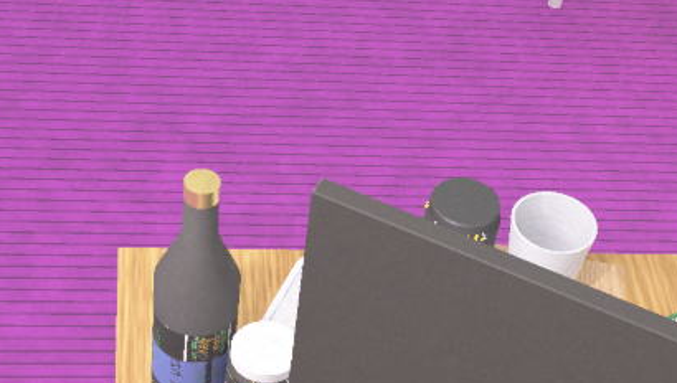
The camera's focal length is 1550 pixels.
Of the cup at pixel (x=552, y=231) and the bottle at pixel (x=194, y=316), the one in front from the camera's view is the bottle.
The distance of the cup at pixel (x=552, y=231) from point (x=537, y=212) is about 0.03 m.
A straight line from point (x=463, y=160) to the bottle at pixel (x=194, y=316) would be 1.66 m long.
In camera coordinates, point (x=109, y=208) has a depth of 2.75 m.
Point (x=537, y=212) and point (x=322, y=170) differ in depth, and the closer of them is point (x=537, y=212).
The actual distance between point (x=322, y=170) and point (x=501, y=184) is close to 0.34 m.
